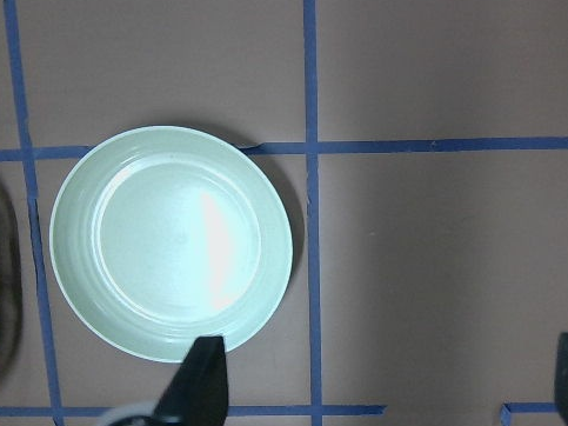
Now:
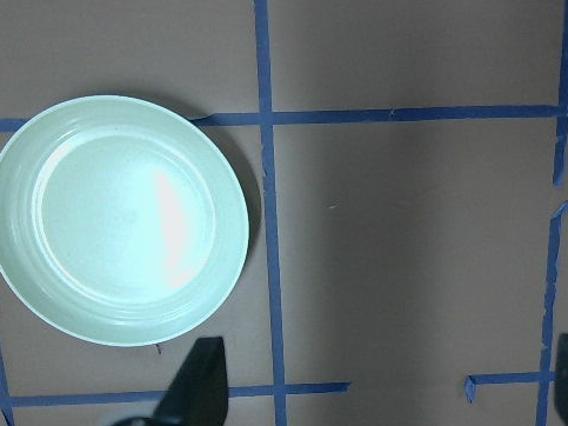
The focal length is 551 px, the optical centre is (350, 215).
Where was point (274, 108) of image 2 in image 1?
[320, 138]
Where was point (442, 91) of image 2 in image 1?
[483, 123]
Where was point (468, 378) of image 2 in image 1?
[504, 406]
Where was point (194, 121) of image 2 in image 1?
[244, 150]
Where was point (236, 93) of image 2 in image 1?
[284, 124]
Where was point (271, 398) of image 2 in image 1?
[308, 418]
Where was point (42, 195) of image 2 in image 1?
[102, 217]
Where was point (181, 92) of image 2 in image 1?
[233, 122]
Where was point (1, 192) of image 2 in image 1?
[65, 214]
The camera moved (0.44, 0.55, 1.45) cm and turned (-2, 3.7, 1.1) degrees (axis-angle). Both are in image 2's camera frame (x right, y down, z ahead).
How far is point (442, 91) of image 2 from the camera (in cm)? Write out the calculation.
Match in image 1: (483, 123)
Lens distortion: small
With the camera's turn undone = (483, 123) rotated by (2, -3.7, -1.1) degrees = (445, 102)
Shift in y = 102 − 91 = 11 px
Pixels from centre = 102 − 215 = -113 px
Depth = (focal length × move down − pixels from centre × move ahead) / shift = (551 × 0.55 − (-113) × 1.45) / 11 = (303.05 − (-163.85)) / 11 = 466.9 / 11 = 42.4 cm
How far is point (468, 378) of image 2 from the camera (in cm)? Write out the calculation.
Match in image 1: (504, 406)
Lens distortion: small
With the camera's turn undone = (504, 406) rotated by (2, -3.7, -1.1) degrees = (468, 379)
Shift in y = 379 − 378 = 1 px, too small to triangulate
Depth ≈ 49.2 cm
